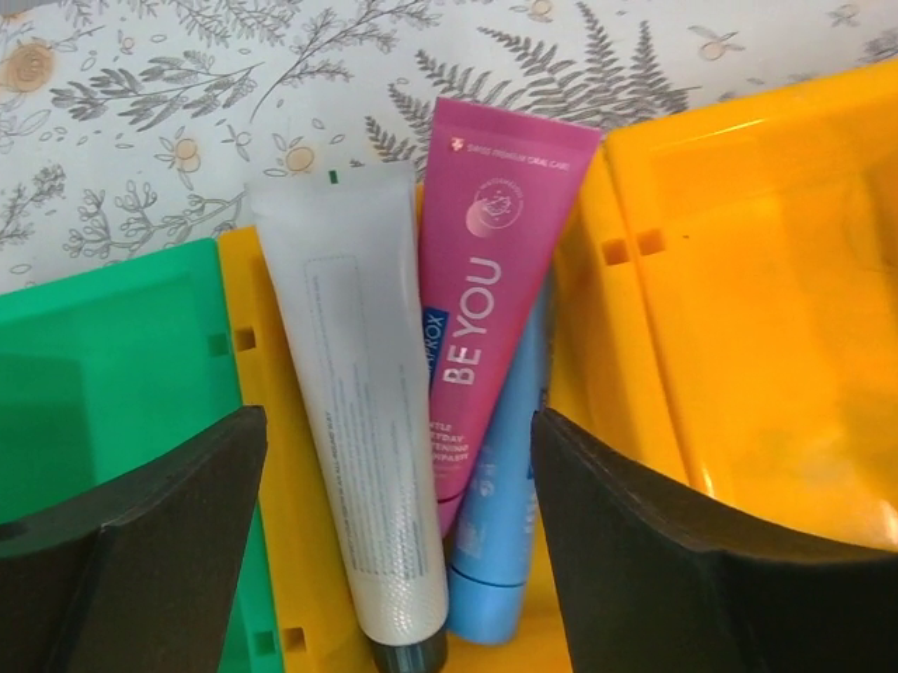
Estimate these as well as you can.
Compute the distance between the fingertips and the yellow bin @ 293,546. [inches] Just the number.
2.3
